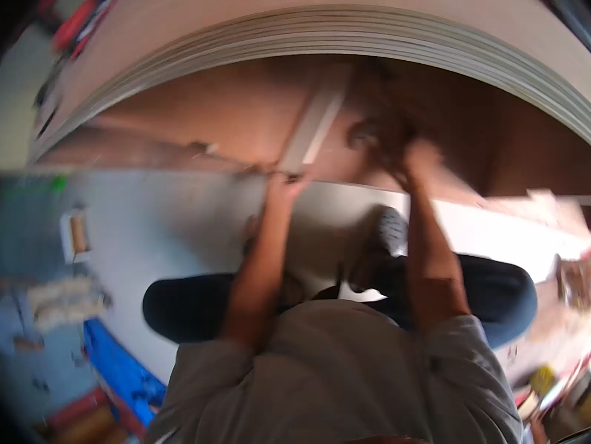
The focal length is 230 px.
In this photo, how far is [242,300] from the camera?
363mm

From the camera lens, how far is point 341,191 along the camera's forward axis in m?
0.698

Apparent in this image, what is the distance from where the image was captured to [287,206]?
489 millimetres

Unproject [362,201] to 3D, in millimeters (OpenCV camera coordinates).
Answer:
(201, -63, 668)

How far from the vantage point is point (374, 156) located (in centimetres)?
56.0

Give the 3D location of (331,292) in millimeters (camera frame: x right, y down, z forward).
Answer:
(76, 149, 459)

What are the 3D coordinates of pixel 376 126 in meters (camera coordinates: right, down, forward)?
(0.215, -0.258, 0.545)

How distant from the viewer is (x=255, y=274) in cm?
39.9

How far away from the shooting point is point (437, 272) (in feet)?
0.938

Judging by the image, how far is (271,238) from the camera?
1.465ft

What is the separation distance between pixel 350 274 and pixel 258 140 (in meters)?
0.465

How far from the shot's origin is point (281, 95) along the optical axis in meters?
0.554

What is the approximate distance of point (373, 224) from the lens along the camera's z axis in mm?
648
